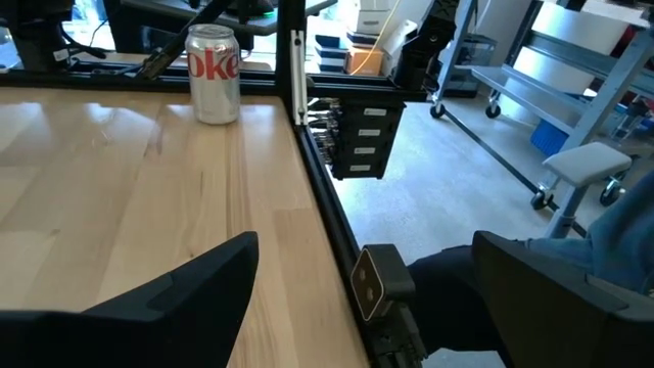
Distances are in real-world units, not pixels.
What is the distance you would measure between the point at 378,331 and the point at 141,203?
258 mm

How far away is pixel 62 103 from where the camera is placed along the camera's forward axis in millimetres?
456

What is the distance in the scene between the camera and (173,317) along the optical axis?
0.06 metres

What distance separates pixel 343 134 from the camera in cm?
65.3

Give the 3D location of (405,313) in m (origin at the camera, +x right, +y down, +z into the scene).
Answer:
(0.052, 0.087, 0.228)

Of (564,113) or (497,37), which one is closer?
(564,113)

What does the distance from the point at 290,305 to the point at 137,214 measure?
177 millimetres

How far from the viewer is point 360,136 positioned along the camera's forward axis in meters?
0.66

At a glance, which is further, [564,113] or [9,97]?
[564,113]

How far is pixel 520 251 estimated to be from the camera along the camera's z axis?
8.7 centimetres

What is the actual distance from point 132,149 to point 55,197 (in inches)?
3.93

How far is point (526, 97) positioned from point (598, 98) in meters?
0.70

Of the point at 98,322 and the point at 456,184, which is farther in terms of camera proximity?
the point at 456,184

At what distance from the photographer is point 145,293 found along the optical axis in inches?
2.52

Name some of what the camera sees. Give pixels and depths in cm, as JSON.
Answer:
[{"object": "silver can", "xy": [214, 73], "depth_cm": 42.2}]

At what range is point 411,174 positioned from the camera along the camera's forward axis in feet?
6.36

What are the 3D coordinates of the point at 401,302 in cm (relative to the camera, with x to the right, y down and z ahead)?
(5.0, 8.1, 23.2)

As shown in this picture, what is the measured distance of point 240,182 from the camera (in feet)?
1.25
